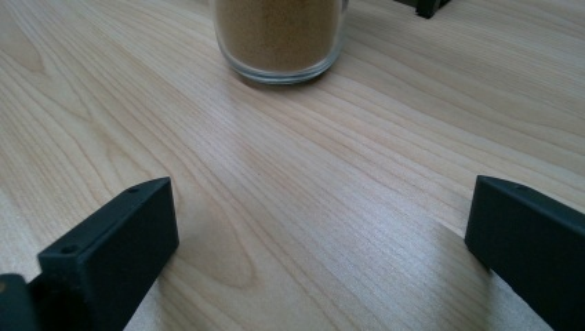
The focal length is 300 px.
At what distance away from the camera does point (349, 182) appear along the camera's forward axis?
5.28 inches

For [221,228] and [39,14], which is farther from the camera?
[39,14]

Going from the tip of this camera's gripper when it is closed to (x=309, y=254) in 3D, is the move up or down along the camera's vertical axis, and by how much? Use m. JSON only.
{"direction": "down", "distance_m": 0.028}

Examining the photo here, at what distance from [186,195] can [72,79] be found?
11.5 centimetres

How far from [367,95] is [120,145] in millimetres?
131

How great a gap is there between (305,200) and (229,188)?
3.4 centimetres

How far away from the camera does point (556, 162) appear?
14.0cm

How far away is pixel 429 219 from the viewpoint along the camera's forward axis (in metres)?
0.12

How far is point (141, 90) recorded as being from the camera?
0.556 ft

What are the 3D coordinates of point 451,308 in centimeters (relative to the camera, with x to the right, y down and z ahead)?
(5.5, 4.9, 10.3)

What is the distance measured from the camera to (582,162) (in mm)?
140

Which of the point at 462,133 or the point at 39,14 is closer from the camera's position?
the point at 462,133

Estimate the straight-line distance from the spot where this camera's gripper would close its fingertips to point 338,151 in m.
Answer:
0.04

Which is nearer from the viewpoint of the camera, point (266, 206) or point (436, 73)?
point (266, 206)

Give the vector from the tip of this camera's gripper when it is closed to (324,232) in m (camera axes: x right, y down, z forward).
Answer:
(0.004, 0.020, 0.007)

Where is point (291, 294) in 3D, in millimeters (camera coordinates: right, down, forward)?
(0, 46, 106)

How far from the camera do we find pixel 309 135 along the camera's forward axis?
150 millimetres

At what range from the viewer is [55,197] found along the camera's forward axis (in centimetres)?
12.8

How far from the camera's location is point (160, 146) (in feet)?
0.48

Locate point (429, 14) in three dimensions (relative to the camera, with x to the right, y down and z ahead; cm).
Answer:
(9.9, -10.8, 21.4)

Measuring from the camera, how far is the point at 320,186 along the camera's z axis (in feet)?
0.44

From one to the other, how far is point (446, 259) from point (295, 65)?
113 mm

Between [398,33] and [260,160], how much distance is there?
5.52 inches

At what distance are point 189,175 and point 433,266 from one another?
0.11 metres

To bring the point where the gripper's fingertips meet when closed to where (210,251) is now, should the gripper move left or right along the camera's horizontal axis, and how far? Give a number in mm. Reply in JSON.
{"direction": "left", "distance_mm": 40}
